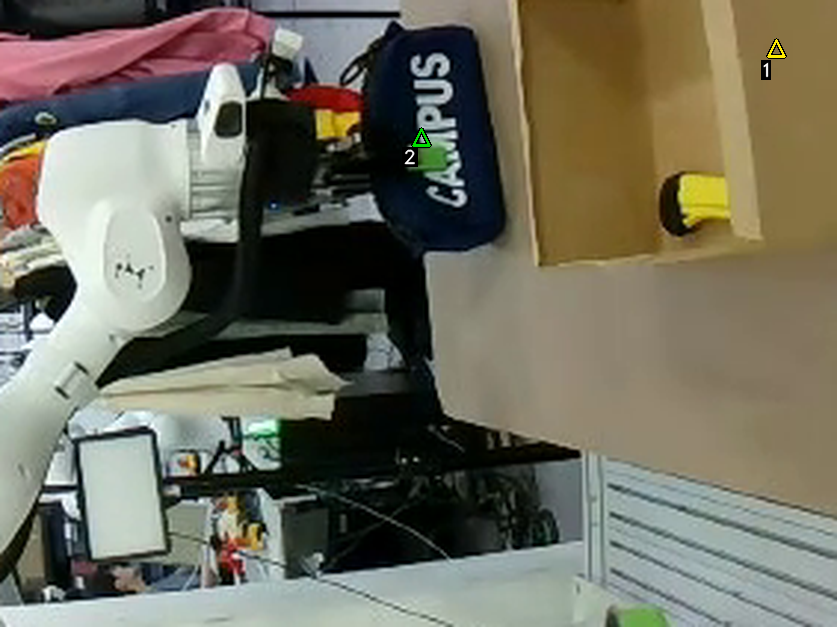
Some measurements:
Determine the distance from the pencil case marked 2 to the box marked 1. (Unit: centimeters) 49.2
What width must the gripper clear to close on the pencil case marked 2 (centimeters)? 10.9
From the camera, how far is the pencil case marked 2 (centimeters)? 91.1
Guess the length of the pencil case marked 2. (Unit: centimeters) 20.4
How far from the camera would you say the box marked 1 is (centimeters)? 43.3
